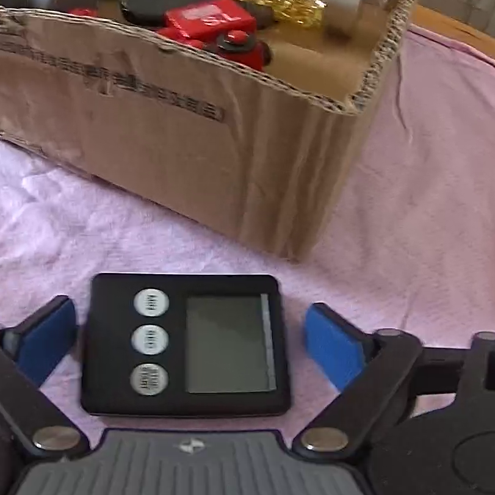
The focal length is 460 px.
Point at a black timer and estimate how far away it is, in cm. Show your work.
Location: (171, 346)
Edge pixels: (83, 344), (284, 347)
Apparent size = sqrt((284 - 83)^2 + (347 - 344)^2) = 201 px
Actual size ≈ 6.6 cm
Distance from the camera = focal length * actual size / apparent size = 460 * 6.6 / 201 = 15.1 cm
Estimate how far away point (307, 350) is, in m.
0.14
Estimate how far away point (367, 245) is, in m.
0.18
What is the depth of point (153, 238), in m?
0.18
